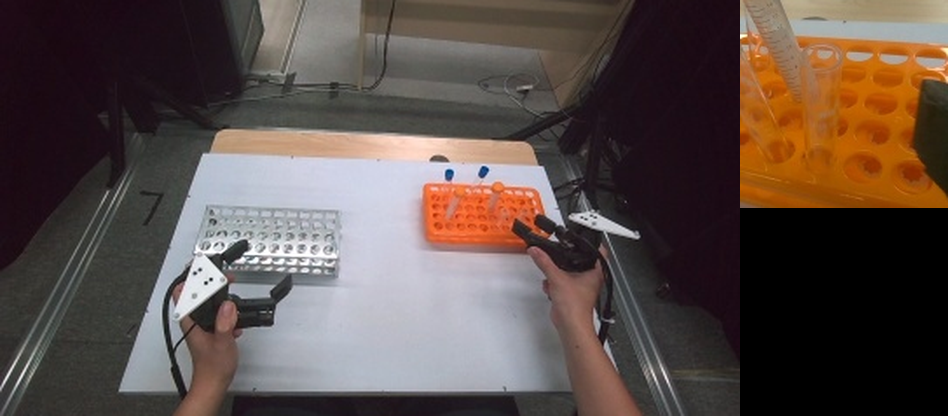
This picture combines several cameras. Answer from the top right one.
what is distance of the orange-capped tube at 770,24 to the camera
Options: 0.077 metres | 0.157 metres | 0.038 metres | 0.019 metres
0.157 metres
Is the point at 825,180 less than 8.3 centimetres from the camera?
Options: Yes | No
No
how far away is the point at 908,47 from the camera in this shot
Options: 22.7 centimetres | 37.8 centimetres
22.7 centimetres
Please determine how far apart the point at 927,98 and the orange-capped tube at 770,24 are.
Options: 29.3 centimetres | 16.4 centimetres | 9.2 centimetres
9.2 centimetres
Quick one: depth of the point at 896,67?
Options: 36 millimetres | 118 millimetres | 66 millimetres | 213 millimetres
213 millimetres
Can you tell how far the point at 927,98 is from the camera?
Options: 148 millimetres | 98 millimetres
98 millimetres
